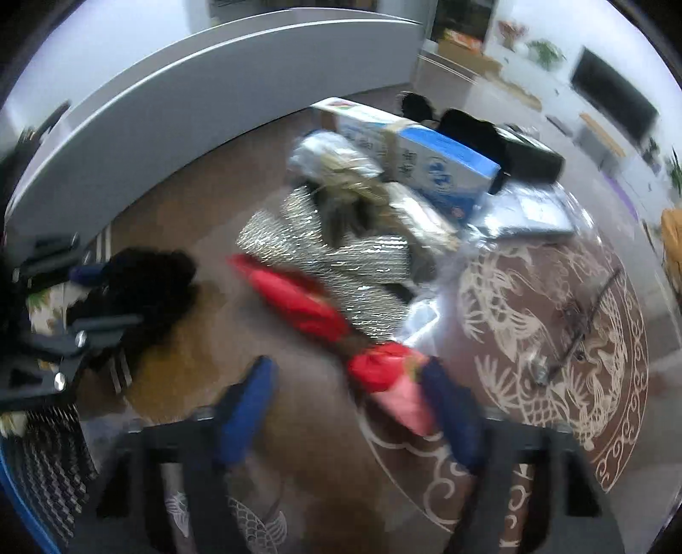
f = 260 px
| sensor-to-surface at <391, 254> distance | 13 centimetres. |
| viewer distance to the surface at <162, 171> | 19 centimetres. |
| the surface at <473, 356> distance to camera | 14 centimetres. |
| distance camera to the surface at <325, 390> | 13 centimetres. |
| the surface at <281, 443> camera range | 12 centimetres. |
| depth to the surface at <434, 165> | 14 centimetres. |
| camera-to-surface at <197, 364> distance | 13 centimetres. |
